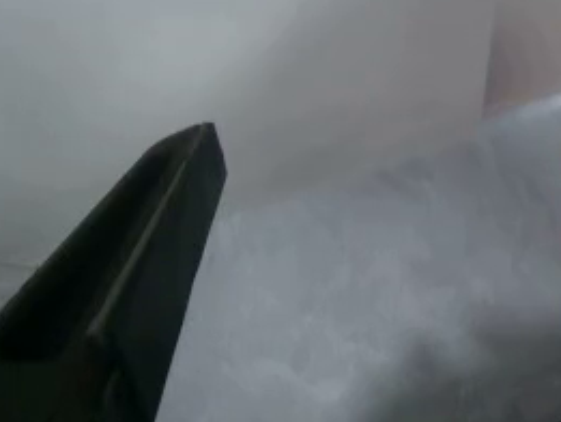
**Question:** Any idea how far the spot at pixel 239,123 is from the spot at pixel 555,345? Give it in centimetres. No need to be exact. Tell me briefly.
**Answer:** The spot at pixel 239,123 and the spot at pixel 555,345 are 40 cm apart.

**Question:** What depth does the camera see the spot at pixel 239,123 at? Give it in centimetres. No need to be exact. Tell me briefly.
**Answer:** The spot at pixel 239,123 has a depth from the camera of 47 cm.

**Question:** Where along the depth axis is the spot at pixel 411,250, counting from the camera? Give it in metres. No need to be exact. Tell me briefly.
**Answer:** The spot at pixel 411,250 appears at a camera distance of 0.71 m.

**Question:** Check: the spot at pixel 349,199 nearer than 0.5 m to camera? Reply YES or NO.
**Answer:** NO

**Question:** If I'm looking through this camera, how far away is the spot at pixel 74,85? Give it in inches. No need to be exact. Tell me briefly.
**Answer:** From the viewpoint of this photo, the spot at pixel 74,85 is 15 in away.

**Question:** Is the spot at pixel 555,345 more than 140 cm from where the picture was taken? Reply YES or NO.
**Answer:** NO

